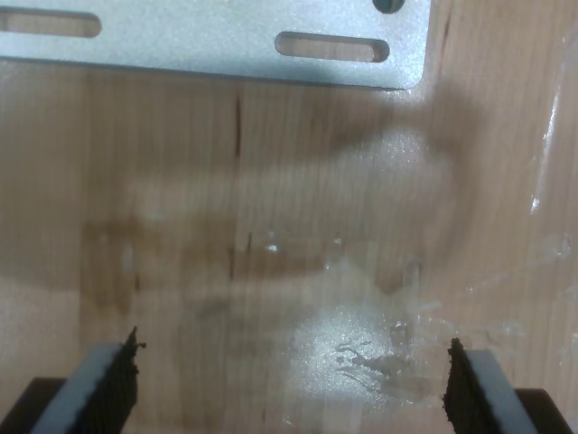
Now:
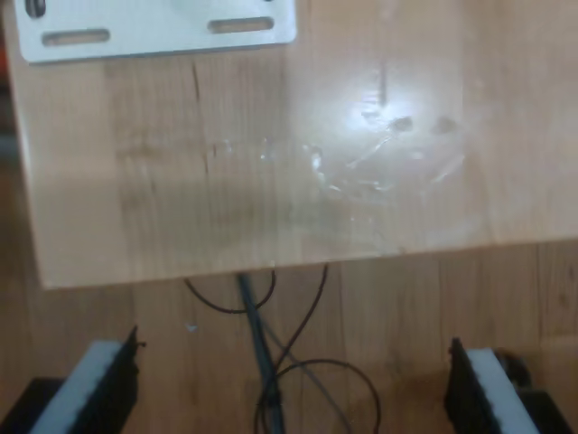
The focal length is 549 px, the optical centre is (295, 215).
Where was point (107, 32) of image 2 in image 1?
[96, 20]
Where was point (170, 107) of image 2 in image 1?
[187, 164]
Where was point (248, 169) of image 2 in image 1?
[299, 279]
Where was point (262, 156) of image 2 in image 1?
[326, 266]
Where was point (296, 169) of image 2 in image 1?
[375, 289]
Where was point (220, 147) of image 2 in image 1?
[260, 240]
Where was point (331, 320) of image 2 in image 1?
hidden
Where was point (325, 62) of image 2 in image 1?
[457, 129]
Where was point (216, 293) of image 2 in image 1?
hidden
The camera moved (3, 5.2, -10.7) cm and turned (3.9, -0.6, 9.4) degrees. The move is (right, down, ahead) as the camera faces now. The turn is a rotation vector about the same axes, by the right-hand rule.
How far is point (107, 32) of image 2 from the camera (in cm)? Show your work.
Match in image 1: (96, 20)
Lens distortion: small
Corrected for the turn = (96, 20) rotated by (-3.9, 0.6, -9.4) degrees = (81, 95)
Parallax in y = 95 − 32 = 63 px
Pixels from centre = 95 − 215 = -120 px
Depth = (focal length × move down − pixels from centre × move ahead) ÷ parallax = (549 × 5.2 − (-120) × (-10.7)) ÷ 63 = (2854.8 − 1284) ÷ 63 = 1570.8 ÷ 63 = 24.9 cm
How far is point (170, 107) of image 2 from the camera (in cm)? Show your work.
Match in image 1: (187, 164)
Lens distortion: small
Corrected for the turn = (187, 164) rotated by (-3.9, 0.6, -9.4) degrees = (189, 219)
Parallax in y = 219 − 107 = 112 px
Pixels from centre = 219 − 215 = 4 px
Depth = (focal length × move down − pixels from centre × move ahead) ÷ parallax = (549 × 5.2 − 4 × (-10.7)) ÷ 112 = (2854.8 − (-42.8)) ÷ 112 = 2897.6 ÷ 112 = 25.9 cm
